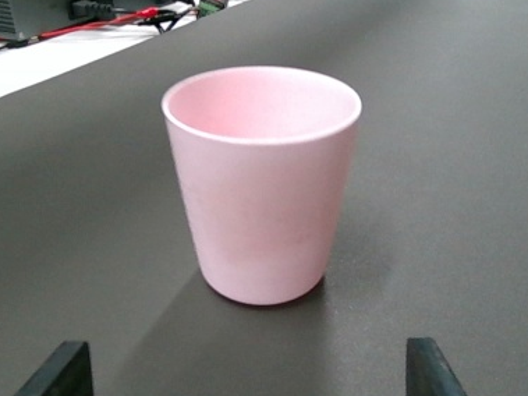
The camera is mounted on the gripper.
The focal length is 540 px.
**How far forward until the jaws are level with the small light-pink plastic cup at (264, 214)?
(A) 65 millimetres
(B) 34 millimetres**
(B) 34 millimetres

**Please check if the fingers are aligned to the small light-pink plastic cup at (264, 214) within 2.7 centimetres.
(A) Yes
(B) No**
(B) No

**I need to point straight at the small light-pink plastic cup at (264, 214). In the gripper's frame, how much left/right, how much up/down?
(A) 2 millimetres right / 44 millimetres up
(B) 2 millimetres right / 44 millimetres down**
(A) 2 millimetres right / 44 millimetres up

